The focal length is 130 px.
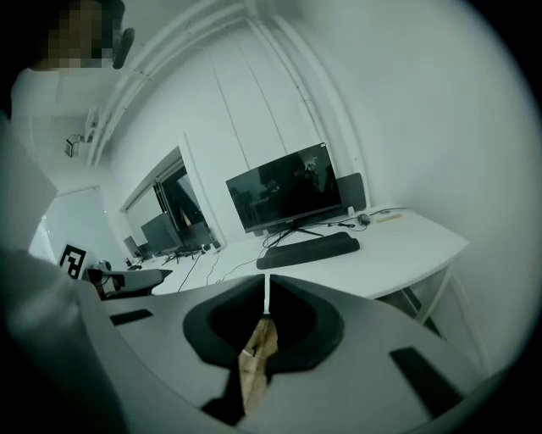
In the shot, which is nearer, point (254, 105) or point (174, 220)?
point (254, 105)

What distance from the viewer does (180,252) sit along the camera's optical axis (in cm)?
125.0

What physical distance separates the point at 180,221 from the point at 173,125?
1.212 meters

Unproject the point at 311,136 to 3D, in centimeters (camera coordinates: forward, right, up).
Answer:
(73.6, 27.0, 50.0)

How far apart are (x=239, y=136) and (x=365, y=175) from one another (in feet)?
3.124

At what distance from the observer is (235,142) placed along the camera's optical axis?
91.2 cm

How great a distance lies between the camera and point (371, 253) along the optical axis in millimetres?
408

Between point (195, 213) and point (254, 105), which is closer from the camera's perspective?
point (254, 105)

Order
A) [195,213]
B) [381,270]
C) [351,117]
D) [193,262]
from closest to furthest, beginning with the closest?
1. [381,270]
2. [351,117]
3. [193,262]
4. [195,213]

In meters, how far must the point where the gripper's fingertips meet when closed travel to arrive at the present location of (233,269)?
0.645

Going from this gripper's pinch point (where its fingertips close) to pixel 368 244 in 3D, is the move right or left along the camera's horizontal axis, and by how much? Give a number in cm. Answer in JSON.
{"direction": "right", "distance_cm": 42.7}

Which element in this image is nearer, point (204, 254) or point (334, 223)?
point (334, 223)

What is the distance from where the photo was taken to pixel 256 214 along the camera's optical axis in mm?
799

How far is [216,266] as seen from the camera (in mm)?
753

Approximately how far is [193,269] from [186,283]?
0.174m

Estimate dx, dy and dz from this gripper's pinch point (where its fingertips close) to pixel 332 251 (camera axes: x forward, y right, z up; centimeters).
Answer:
(38.4, 26.8, -10.3)

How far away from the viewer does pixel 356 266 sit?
385mm

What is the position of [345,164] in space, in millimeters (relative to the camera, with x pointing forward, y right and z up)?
(772, 524, 337)

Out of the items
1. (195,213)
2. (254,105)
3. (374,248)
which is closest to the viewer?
(374,248)

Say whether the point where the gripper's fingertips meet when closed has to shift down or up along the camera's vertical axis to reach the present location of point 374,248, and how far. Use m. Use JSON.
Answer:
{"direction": "down", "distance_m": 0.087}

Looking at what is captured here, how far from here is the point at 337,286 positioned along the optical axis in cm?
34.7

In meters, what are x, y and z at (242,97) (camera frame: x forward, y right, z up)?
(0.791, -0.212, 0.912)

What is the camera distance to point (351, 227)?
62.9 cm

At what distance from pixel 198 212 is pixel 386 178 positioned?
6.008ft

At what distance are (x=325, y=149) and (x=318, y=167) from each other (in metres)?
0.102

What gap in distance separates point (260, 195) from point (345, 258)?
1.805ft

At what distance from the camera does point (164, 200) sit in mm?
1462
